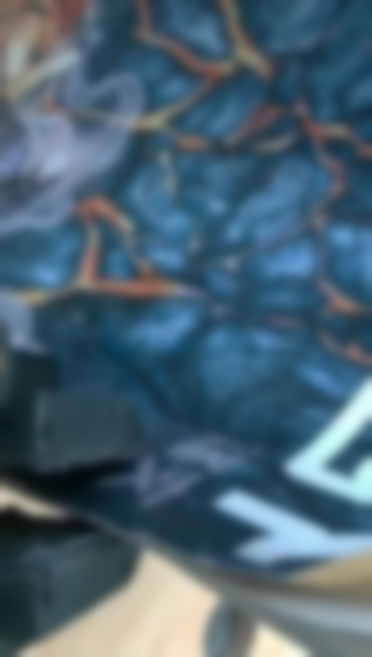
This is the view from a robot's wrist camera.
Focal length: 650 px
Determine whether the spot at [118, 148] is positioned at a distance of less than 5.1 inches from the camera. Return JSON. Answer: {"result": false}
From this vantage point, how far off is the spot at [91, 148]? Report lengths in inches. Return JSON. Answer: {"result_in": 7.4}
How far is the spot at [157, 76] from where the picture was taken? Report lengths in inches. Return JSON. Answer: {"result_in": 7.7}
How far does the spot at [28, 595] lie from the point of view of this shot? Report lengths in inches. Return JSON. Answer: {"result_in": 2.7}
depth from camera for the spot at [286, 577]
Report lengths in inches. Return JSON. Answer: {"result_in": 3.1}
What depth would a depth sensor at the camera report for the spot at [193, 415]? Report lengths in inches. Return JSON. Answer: {"result_in": 4.5}
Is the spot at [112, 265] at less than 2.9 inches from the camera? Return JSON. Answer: {"result": false}
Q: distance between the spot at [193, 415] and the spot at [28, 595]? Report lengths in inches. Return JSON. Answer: {"result_in": 2.0}
